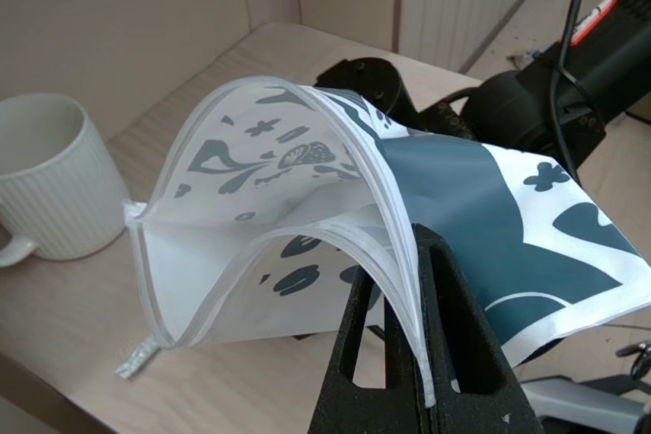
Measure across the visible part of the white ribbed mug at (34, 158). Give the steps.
Real span ≈ 13.0 cm
Opposite edges: (27, 94), (45, 258)
Apparent span = √((45 − 27)² + (258 − 94)²) = 165 px
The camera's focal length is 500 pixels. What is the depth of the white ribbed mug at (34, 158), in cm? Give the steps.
Depth = focal length × real span / apparent span = 500 × 13.0 / 165 = 39.4 cm
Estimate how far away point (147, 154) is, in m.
0.473
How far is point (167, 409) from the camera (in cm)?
32.3
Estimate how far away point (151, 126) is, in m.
0.493
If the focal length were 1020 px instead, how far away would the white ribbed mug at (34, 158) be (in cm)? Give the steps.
Depth = focal length × real span / apparent span = 1020 × 13.0 / 165 = 80.4 cm
